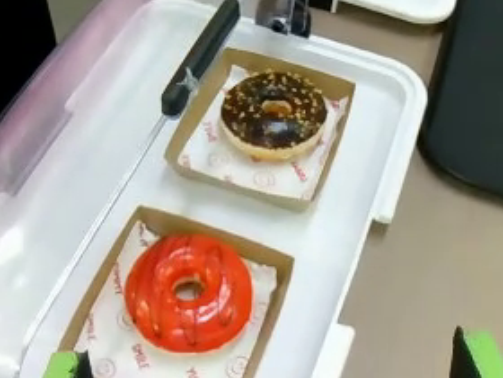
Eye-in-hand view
Depth-wise, the chocolate donut at (272, 119) or the red-glazed donut at (200, 323): which comes first? Tell me briefly.

the red-glazed donut

How wide is the chocolate donut at (272, 119) where the fingers would close on it? Roughly is fine. Answer in a sentence.

I'd estimate 9 cm.

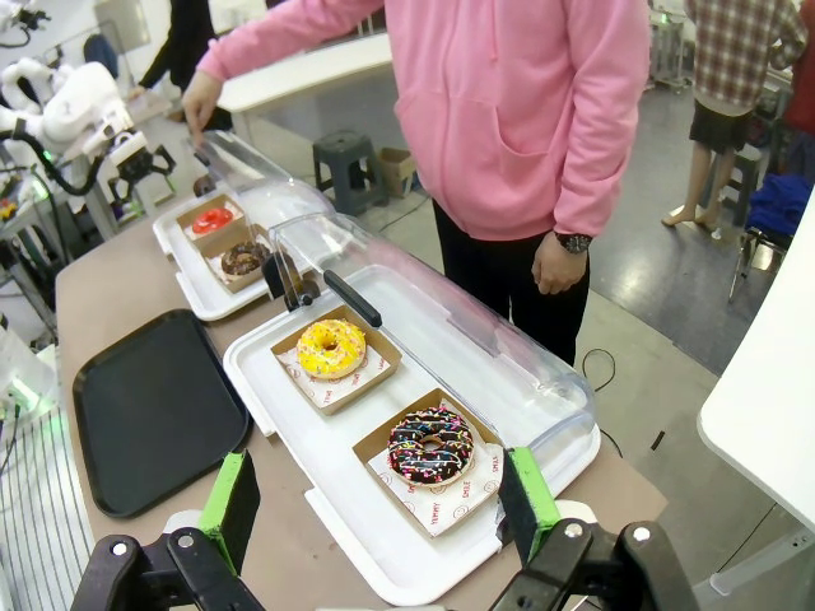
Depth-wise, the yellow donut at (333, 344) or the sprinkled donut at (420, 465): which comes first? Tell me briefly.

the sprinkled donut

How wide is the sprinkled donut at (420, 465) where the fingers would close on it? Roughly is fine. Answer in a sentence.

I'd estimate 9 cm.

